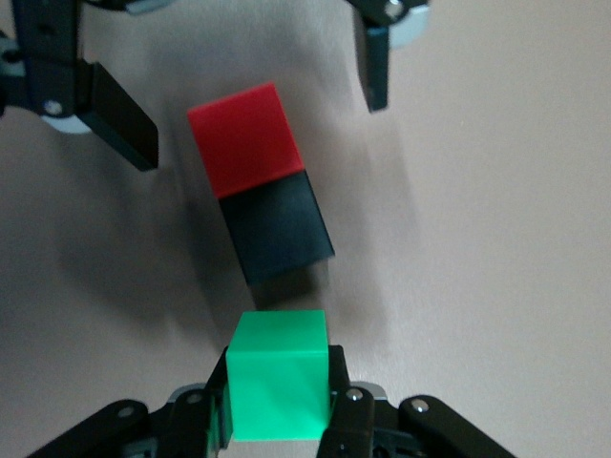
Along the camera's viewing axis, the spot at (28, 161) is 16.5 centimetres out.
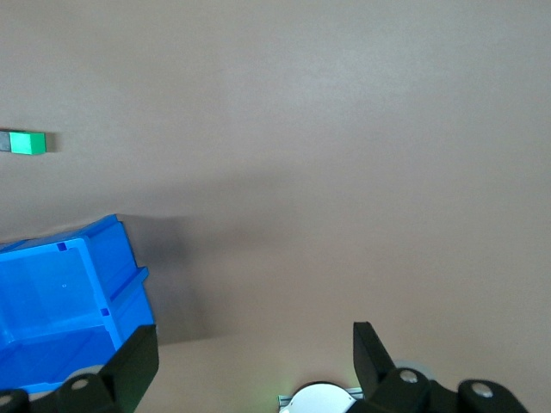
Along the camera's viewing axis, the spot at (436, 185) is 59.5 centimetres out.
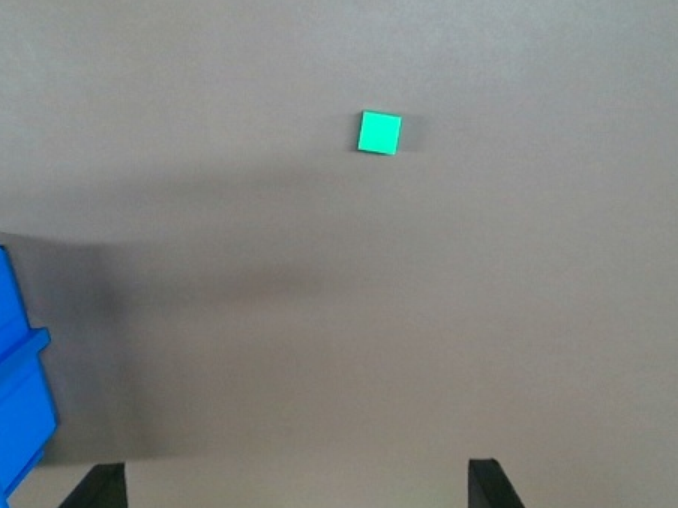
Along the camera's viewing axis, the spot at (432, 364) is 64.0 centimetres out.
